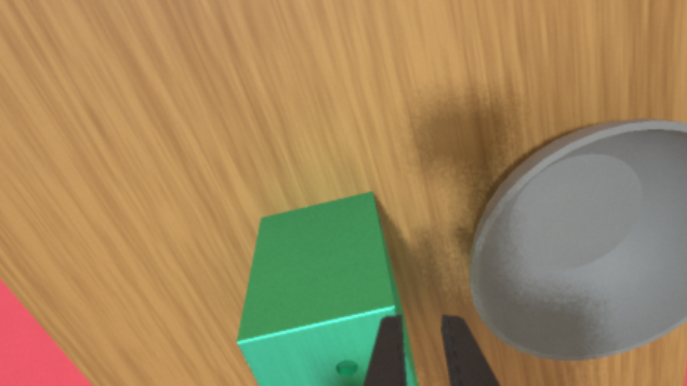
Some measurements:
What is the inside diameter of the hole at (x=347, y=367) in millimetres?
about 8 mm

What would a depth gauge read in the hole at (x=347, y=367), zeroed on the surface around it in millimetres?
about 3 mm

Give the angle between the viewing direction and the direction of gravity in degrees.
about 28 deg

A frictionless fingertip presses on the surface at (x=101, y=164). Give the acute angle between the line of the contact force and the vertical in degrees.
about 0 deg

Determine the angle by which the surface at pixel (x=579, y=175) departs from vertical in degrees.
about 90 deg

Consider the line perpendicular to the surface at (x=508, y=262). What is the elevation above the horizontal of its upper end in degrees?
about 52 deg

